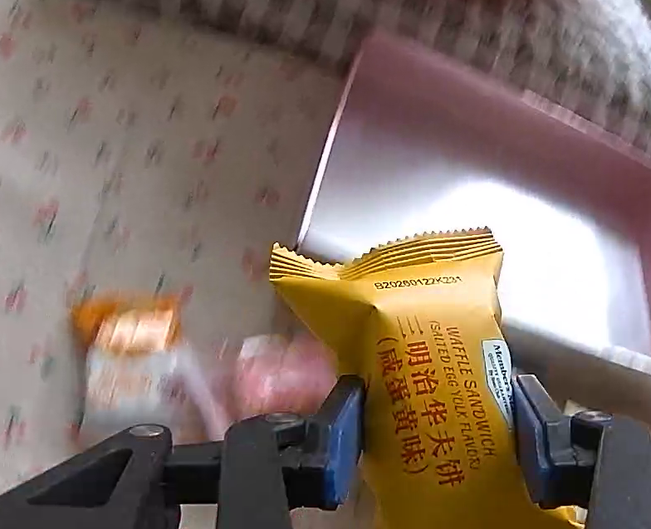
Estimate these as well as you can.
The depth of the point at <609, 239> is 41 cm.
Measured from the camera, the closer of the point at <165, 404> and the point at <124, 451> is the point at <124, 451>.
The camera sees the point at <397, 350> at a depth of 13 cm.
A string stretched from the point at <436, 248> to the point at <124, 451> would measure 9 cm.
